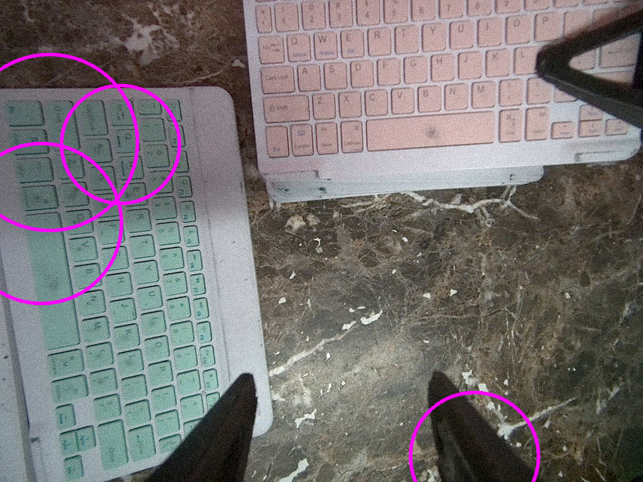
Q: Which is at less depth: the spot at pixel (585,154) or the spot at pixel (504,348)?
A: I'd say the spot at pixel (585,154).
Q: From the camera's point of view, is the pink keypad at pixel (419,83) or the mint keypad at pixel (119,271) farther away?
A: My answer is the mint keypad.
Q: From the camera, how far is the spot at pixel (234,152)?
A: Maybe 20.8 cm.
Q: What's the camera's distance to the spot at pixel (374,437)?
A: Approximately 24.3 cm.
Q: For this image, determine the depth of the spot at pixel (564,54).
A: Somewhere near 15.4 cm.
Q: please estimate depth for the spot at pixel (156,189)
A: I'd estimate 20.0 cm.
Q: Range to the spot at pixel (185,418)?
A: I'd say 20.9 cm.
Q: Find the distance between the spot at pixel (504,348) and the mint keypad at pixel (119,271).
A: My estimate is 34.3 cm.
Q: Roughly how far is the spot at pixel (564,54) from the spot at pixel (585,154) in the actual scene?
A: I get 6.1 cm.
